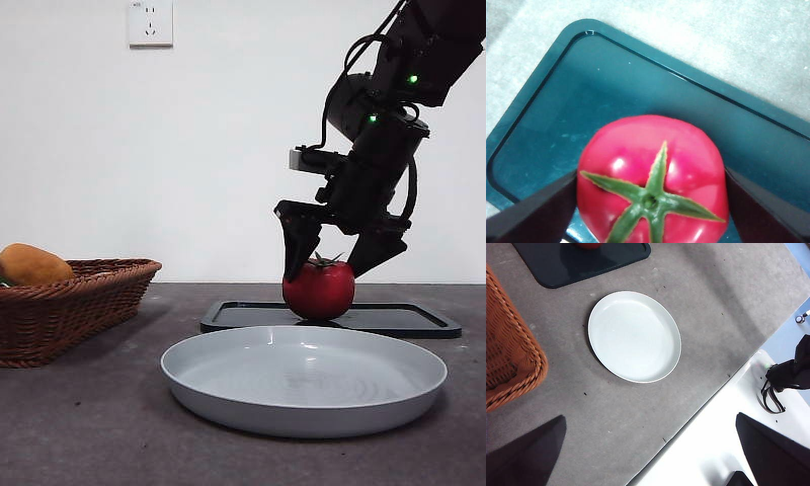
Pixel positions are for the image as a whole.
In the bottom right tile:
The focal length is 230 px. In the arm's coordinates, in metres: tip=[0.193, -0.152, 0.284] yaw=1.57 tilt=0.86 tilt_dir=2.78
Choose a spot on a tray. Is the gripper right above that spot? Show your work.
Tray: pixel (562, 266)
Spot straight below the gripper: (586, 454)
Gap right in the image ≈ -0.082 m
Gap up in the image ≈ 0.320 m
Image right, in the arm's axes = (cos(yaw), sin(yaw)) = (cos(1.57), sin(1.57)) = (0.001, 1.000)
Image up, in the arm's axes = (-sin(yaw), cos(yaw)) = (-1.000, 0.001)
Move = gap right × image right + gap up × image up = -0.082 × (0.001, 1.000) + 0.320 × (-1.000, 0.001) = (-0.320, -0.082) m
New position = tip + move = (0.193, -0.152) + (-0.320, -0.082) = (-0.127, -0.234) m
Distance to move = √((-0.320)² + (-0.082)²) = 0.330 m
Lined up (within 0.02 m)? 0.330 ≥ 0.02, so no
